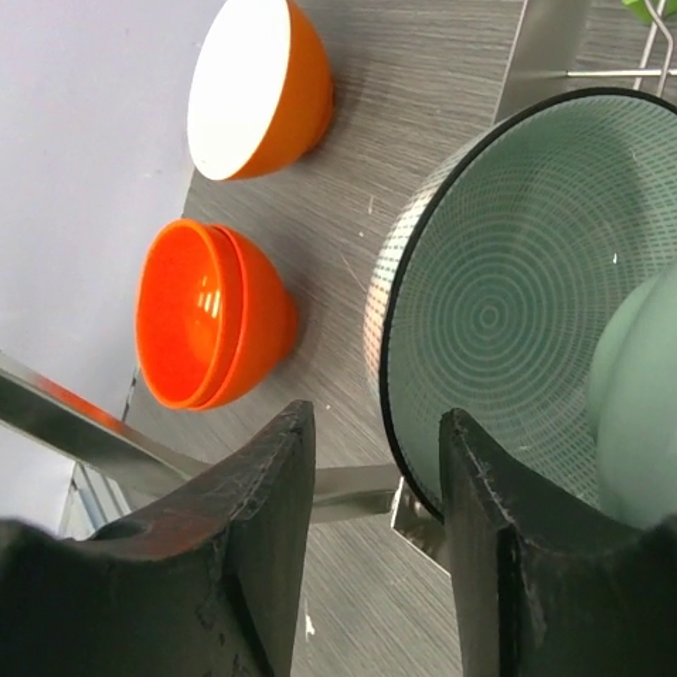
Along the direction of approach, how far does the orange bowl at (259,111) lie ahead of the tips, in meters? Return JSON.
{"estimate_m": 0.241}
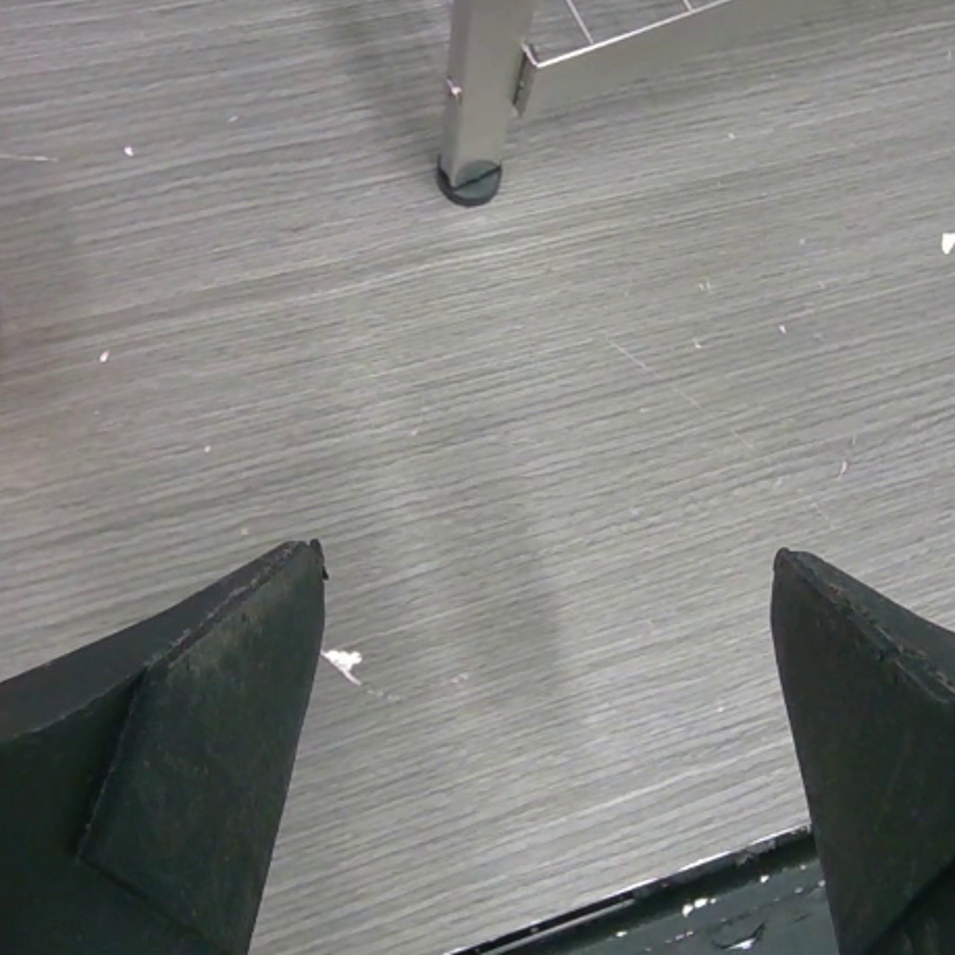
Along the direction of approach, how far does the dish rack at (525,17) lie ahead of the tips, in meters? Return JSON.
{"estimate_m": 0.157}
